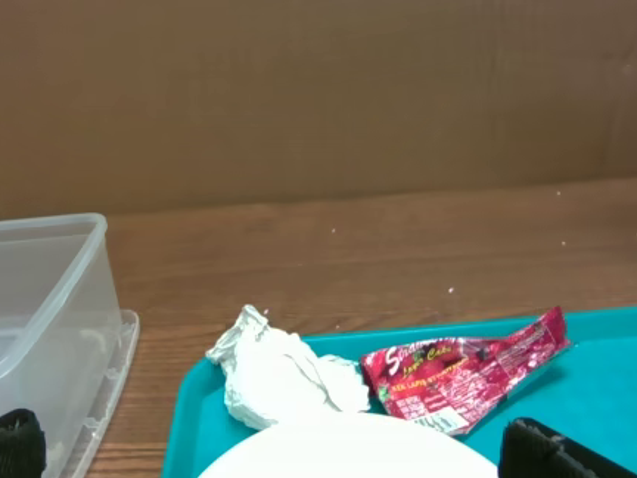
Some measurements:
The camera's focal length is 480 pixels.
Q1. Direction in the image for moving the red wrapper to the white plate near (376, 465)? Answer up or down.
A1. down

Q2. Would the red wrapper need to be nudged right or left to be horizontally centred in the image?
A2. left

Q3. If the white plate near (376, 465) stays put, must the gripper move to the right to align with it? Reply YES or NO.
A3. YES

